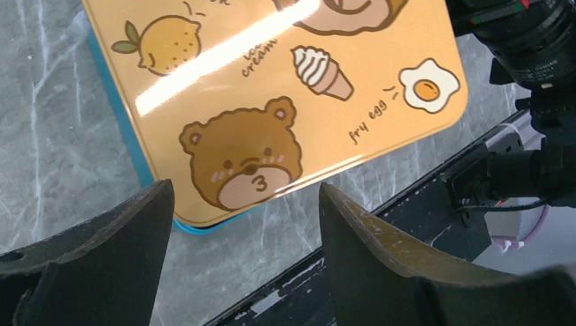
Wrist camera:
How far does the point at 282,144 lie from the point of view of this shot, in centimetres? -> 19.8
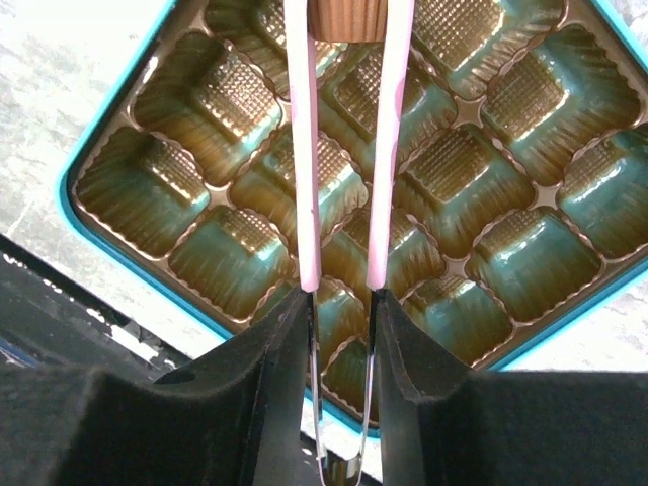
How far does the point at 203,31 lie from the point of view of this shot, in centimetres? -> 14.5
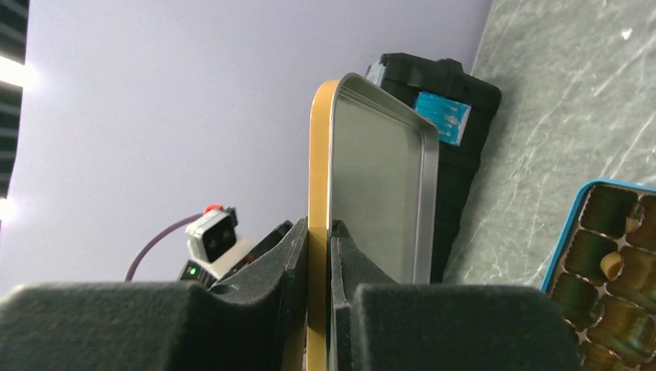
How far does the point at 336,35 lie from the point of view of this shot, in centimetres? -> 70.4
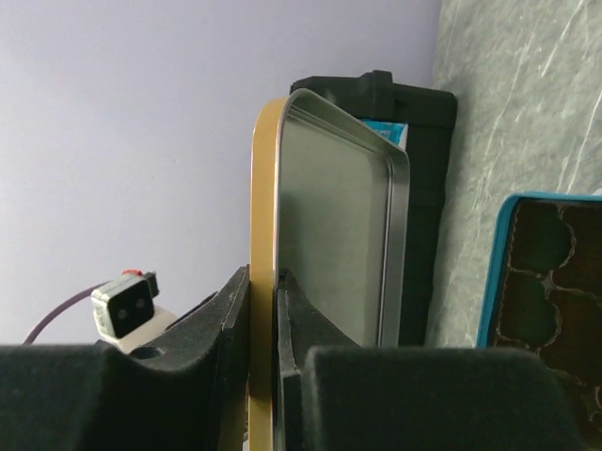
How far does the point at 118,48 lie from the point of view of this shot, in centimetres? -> 70.7
